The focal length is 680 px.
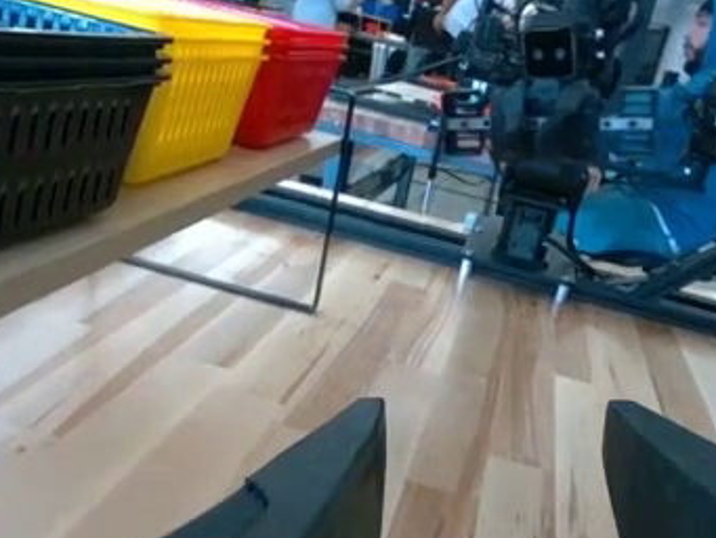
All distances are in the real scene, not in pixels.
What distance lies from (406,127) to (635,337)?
1.216m

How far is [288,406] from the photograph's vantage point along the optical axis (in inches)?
17.08

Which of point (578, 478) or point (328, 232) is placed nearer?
point (578, 478)

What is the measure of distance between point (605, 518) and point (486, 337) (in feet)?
0.755

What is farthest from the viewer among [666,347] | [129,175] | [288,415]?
[666,347]

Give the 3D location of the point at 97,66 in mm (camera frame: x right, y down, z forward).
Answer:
(-77, -60, 220)

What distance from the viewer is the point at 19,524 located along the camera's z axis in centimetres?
31.2

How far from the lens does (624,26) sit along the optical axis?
0.577 m

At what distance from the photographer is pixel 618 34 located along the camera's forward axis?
57.6 cm

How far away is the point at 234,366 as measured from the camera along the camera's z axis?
1.538 ft

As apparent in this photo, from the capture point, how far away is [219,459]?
1.227ft

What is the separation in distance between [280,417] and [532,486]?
0.523 feet

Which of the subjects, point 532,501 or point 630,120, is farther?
point 630,120

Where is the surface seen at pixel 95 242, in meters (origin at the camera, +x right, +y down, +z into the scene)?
(-0.090, -0.009, 0.249)

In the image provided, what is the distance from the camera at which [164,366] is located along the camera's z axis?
45.4 centimetres

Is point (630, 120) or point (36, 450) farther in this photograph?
point (630, 120)

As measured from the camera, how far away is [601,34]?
57.6cm

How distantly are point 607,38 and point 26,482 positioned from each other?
0.534 metres

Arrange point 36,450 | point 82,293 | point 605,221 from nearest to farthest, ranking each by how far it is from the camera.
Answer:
1. point 36,450
2. point 82,293
3. point 605,221

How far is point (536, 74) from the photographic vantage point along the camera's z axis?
58.9 centimetres

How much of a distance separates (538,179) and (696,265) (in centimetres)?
19.3

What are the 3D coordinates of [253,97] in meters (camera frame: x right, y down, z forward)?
(-0.058, -0.096, 0.402)

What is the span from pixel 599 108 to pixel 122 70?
0.435m
